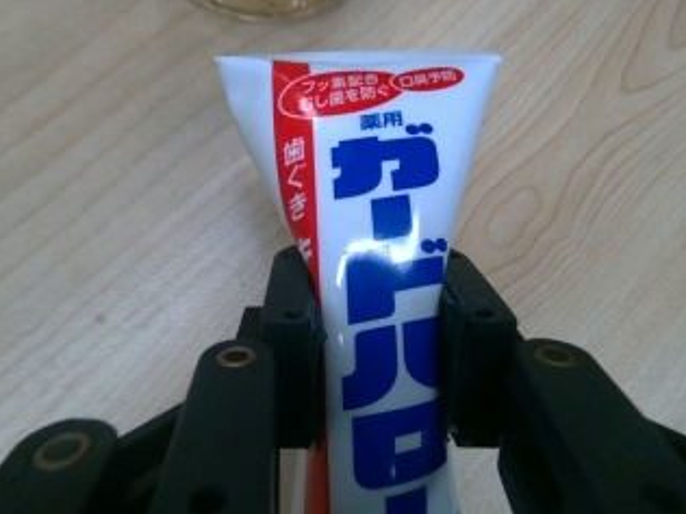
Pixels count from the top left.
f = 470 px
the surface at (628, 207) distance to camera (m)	0.162
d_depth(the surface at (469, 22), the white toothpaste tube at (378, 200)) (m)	0.082
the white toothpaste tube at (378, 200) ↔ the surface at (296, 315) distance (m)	0.024
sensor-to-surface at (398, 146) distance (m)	0.081
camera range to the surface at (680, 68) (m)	0.175
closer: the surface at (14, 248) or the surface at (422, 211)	surface at (422, 211)
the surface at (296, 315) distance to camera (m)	0.076
